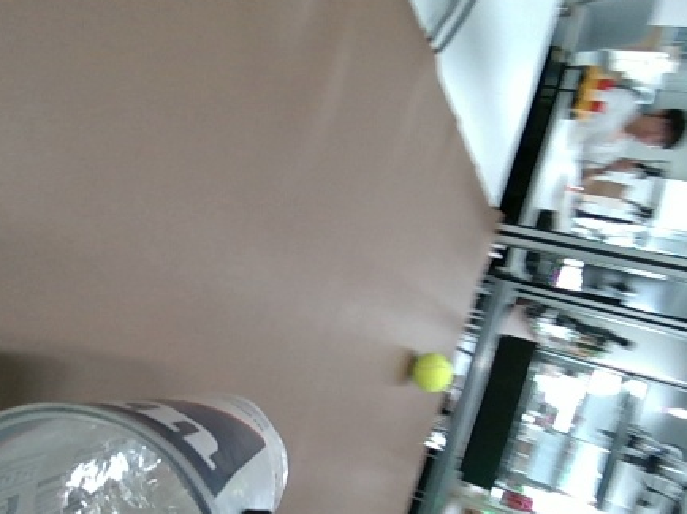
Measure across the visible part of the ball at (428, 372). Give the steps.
Real size ~ 6.9 cm
Opposite edges: (412, 372), (453, 372)
Size in the image = 453 - 412 = 41 px
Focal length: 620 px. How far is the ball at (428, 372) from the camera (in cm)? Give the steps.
Distance = focal length * real size / size in the image = 620 * 6.9 / 41 = 104.3 cm
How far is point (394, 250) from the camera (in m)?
0.811
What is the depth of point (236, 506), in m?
0.150
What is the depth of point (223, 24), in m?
0.384
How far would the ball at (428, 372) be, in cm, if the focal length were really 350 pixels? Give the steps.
Distance = focal length * real size / size in the image = 350 * 6.9 / 41 = 58.9 cm
